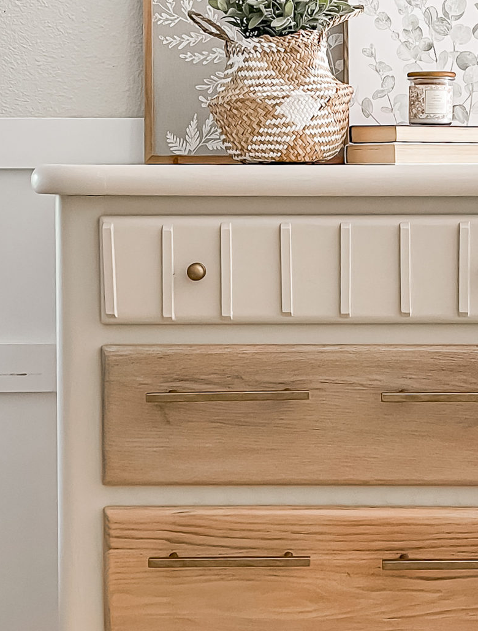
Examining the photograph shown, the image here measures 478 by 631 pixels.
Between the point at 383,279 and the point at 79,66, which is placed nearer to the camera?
the point at 383,279

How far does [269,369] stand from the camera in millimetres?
1505

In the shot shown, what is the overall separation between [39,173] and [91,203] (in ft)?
0.23

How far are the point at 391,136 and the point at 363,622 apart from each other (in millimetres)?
651

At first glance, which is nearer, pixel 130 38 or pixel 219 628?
pixel 219 628

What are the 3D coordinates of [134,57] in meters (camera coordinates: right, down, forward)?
(-0.16, -0.40, 1.97)

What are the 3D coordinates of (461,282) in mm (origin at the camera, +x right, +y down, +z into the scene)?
(266, -40, 1479)

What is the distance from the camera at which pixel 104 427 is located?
152cm

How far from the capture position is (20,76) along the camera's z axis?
198 cm

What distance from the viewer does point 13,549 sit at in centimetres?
203

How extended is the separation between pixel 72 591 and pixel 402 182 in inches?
25.1

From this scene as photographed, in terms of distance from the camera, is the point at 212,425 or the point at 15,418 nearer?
the point at 212,425

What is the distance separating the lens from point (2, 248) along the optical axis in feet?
6.58

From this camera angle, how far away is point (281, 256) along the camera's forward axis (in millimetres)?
1491

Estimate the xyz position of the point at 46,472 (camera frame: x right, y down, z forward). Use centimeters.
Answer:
(-31, 25, 202)

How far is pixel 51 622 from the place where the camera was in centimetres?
203

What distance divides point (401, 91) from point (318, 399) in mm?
629

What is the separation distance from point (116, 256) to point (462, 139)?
51 centimetres

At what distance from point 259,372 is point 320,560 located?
24 centimetres

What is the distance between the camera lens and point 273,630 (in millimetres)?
1521

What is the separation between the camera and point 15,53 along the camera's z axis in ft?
6.49
